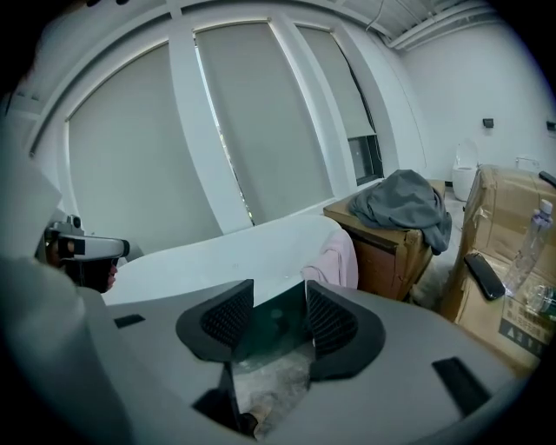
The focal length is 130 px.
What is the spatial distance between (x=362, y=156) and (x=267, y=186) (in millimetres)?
1273

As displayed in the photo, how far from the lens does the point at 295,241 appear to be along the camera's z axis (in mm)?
801

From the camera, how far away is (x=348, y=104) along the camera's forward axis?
102.1 centimetres

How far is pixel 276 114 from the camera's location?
2.871ft

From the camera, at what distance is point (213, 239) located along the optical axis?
77.6cm

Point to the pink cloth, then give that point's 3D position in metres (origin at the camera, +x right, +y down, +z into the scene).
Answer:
(336, 258), at (0.174, 0.120, 0.375)

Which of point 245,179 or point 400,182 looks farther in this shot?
point 245,179

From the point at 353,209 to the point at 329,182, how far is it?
673 millimetres

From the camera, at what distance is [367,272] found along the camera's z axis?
49.2 centimetres

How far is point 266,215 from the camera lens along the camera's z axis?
1.059m

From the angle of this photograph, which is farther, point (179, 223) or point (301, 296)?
point (179, 223)

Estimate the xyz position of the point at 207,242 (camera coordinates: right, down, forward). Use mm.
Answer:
(-459, 150, 764)

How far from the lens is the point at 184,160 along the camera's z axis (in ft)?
2.574

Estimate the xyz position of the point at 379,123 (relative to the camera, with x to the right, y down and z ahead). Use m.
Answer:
(1.112, -1.068, 1.064)

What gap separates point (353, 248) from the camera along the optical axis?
455mm

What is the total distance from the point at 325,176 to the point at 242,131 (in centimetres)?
77.5

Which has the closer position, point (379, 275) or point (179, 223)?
point (379, 275)

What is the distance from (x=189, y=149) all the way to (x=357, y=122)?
1568 millimetres
